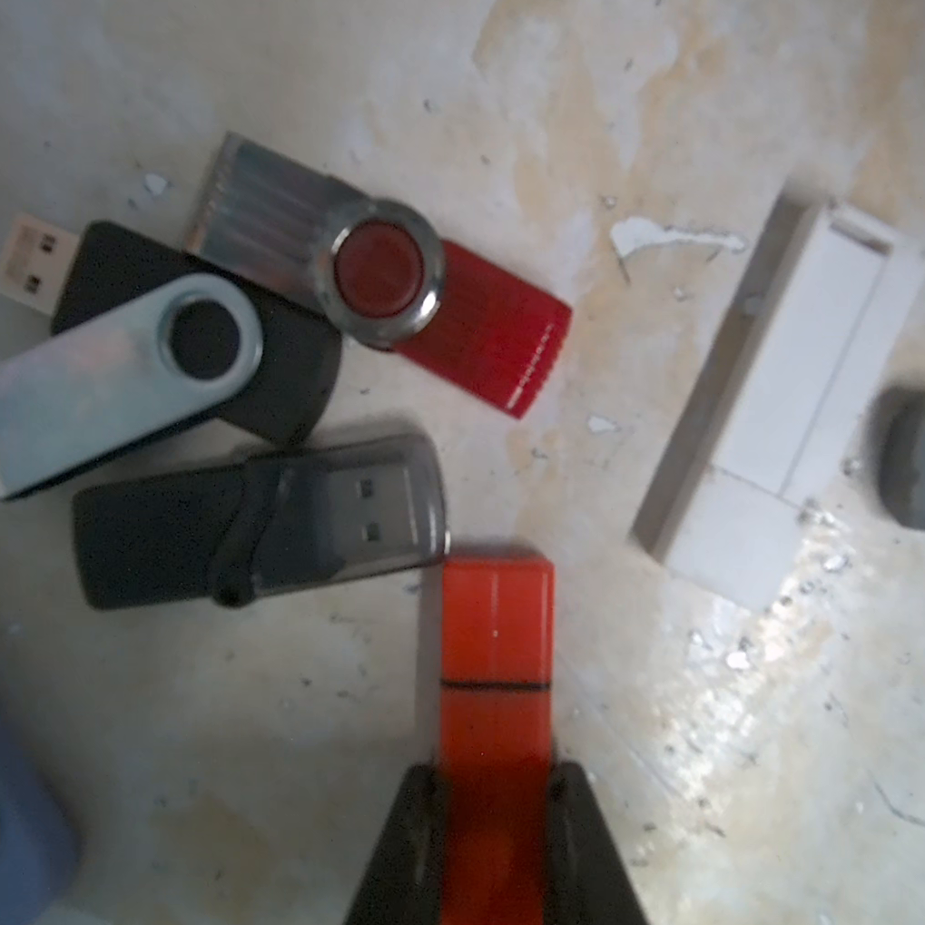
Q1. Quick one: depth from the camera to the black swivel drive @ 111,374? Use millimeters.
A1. The camera is 80 millimeters from the black swivel drive @ 111,374.

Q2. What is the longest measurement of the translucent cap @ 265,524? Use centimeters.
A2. I'd put the translucent cap @ 265,524 at 2.4 centimeters.

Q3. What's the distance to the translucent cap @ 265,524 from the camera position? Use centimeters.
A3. Roughly 8.2 centimeters.

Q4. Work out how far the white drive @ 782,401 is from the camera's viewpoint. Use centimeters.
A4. It's about 8.8 centimeters away.

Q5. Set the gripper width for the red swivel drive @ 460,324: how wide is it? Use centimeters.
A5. I'd put it at 1.7 centimeters.

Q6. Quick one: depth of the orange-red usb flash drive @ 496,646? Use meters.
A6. Around 0.086 meters.

